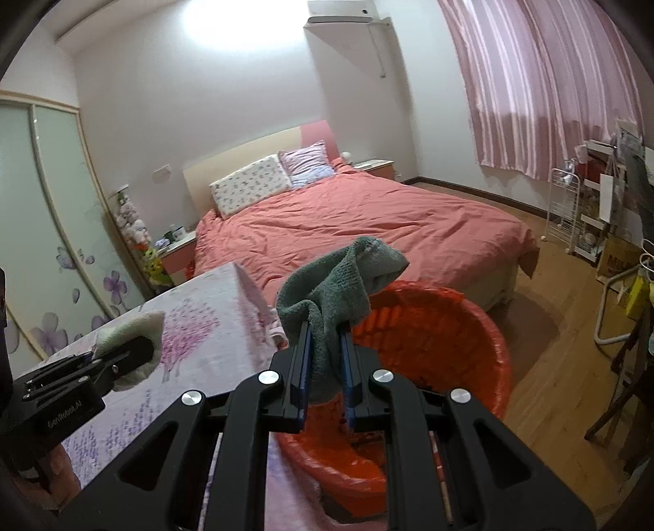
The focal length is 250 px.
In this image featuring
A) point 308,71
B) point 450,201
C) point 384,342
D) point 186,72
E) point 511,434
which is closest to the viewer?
point 511,434

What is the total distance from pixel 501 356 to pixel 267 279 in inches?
32.71

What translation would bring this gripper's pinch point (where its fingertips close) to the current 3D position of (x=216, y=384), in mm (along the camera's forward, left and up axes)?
(134, 136, -108)

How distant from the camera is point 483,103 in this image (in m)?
1.578

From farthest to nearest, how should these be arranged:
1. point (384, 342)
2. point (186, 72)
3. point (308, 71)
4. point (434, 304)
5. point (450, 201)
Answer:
point (308, 71), point (186, 72), point (450, 201), point (384, 342), point (434, 304)

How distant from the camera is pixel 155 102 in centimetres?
154.5

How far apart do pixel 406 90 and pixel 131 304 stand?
368.7 centimetres

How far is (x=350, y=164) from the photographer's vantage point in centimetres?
246.7

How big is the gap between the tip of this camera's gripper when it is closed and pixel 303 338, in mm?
32

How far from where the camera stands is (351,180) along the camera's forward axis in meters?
1.906

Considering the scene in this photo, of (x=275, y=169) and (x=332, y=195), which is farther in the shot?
(x=275, y=169)

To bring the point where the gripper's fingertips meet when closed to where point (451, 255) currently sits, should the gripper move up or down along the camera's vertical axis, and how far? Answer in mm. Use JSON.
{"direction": "up", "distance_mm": 74}

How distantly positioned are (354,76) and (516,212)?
7.090 feet

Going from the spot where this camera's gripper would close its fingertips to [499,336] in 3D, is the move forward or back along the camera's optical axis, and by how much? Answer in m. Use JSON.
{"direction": "forward", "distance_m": 0.096}

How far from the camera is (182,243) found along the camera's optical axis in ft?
6.170

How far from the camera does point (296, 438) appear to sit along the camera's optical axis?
201 millimetres

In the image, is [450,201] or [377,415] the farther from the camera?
[450,201]

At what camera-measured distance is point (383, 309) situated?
1.190ft

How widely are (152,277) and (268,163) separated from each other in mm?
1528

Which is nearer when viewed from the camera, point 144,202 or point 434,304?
point 434,304

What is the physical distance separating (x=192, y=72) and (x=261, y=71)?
2.238ft

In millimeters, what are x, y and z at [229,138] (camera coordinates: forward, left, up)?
(2004, 903, 1192)

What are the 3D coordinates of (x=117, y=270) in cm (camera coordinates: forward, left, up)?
(165.8, 184.6, -3.4)

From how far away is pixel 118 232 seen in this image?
70.28 inches

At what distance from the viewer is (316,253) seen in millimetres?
1040

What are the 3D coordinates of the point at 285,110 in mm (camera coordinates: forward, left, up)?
(2093, 396, 1521)

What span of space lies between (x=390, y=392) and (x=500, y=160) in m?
2.524
